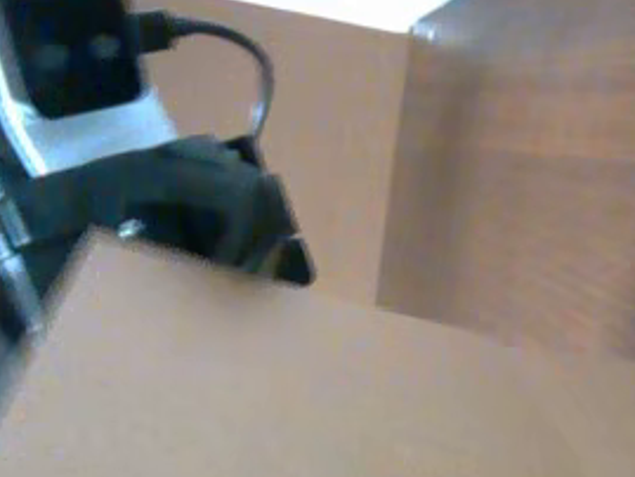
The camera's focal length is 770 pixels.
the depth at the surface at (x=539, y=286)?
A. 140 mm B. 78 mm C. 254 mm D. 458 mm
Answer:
D.
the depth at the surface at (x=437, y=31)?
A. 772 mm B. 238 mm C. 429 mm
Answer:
A.
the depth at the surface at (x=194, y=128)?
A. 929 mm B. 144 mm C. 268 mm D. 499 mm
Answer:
A.
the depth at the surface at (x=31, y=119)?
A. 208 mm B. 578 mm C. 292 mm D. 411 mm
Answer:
C.
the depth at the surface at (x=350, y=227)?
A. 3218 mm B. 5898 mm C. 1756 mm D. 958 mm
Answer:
D.
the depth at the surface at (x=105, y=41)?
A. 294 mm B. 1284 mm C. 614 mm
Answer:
A.
